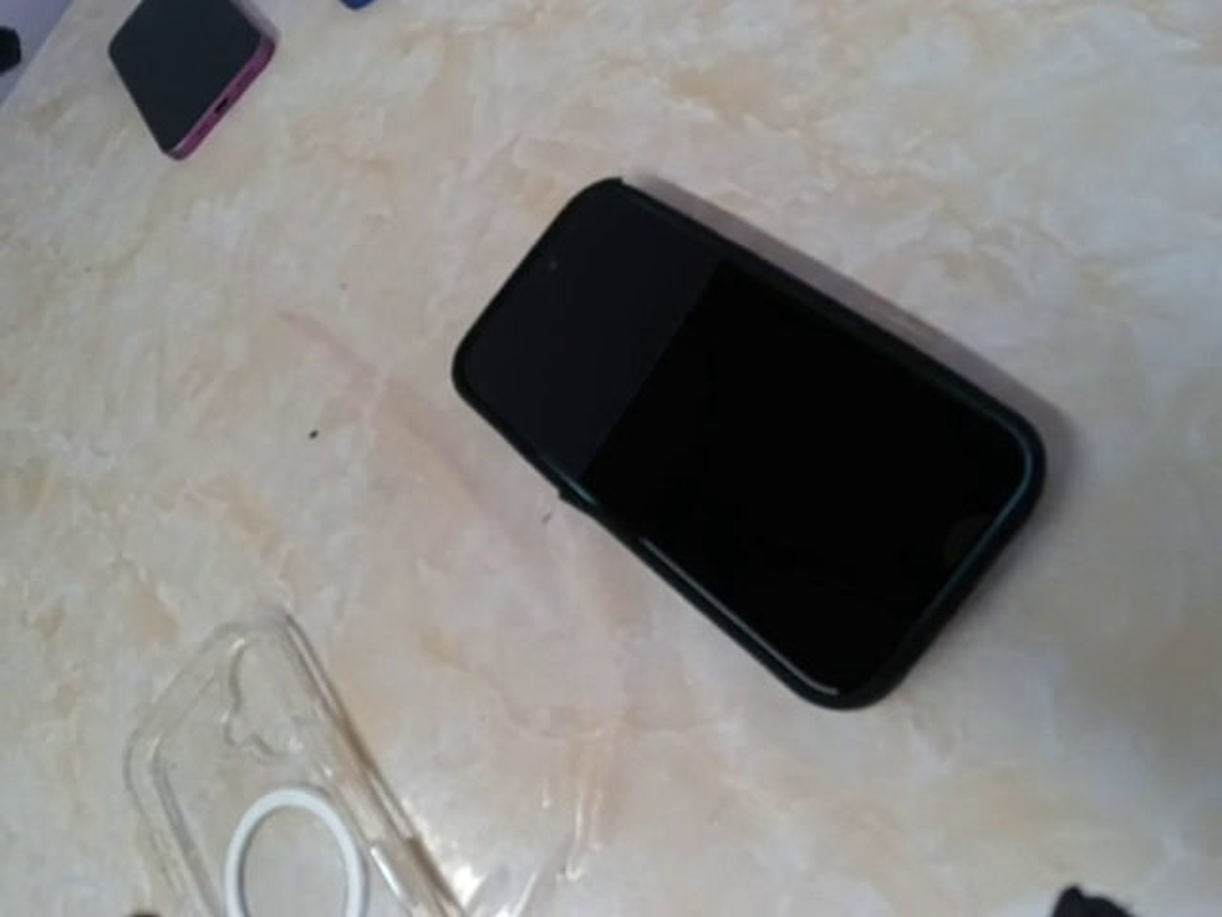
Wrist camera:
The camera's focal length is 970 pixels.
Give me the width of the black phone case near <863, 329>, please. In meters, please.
I'd put it at 0.075 meters.

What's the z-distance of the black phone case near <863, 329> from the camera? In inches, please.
Depth: 8.5 inches.

